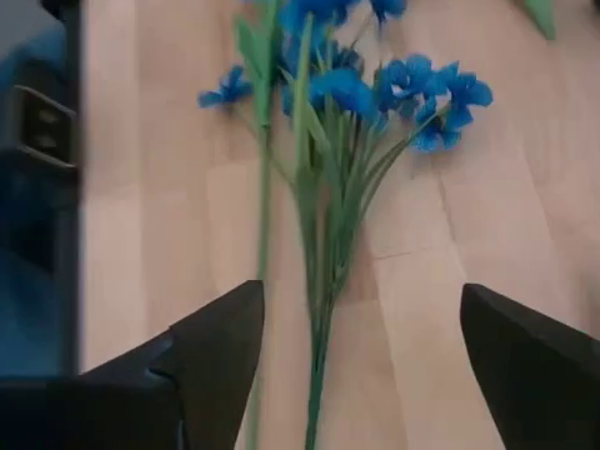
Input: camera distance: the surface at (231, 83) less than the surface at (55, 431)?
Output: no
Input: Depth-wise, which is further back, the surface at (179, 356) or the surface at (366, 379)?
Output: surface at (366, 379)
Input: Tell me which of the surface at (158, 38) and the surface at (270, 325) is more distant from the lens.
Output: surface at (158, 38)
Input: So is the surface at (415, 206) further from the camera than 10 cm, would you say?
Output: yes
